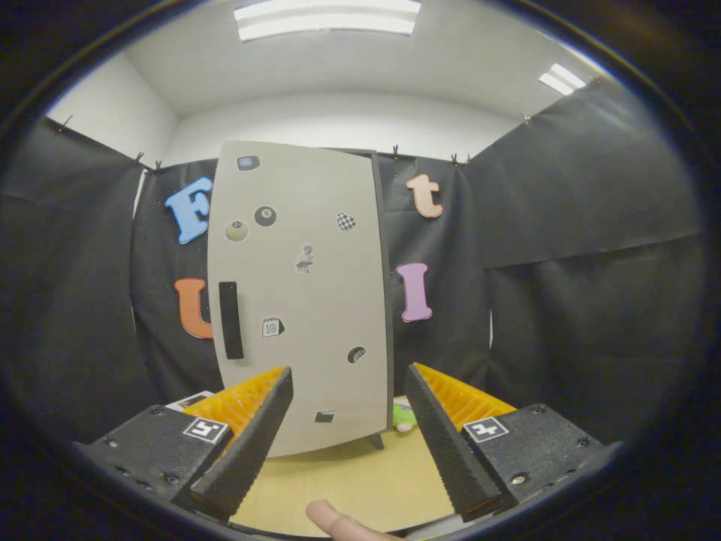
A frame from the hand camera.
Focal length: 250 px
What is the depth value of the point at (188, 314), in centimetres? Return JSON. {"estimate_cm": 84.8}
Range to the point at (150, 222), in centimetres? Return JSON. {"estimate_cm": 86.7}
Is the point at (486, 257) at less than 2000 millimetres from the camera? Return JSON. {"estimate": true}
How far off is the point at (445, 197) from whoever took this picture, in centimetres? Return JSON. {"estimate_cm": 114.8}
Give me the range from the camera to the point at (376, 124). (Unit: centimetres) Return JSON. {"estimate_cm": 153.2}
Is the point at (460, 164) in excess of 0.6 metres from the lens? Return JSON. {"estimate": true}
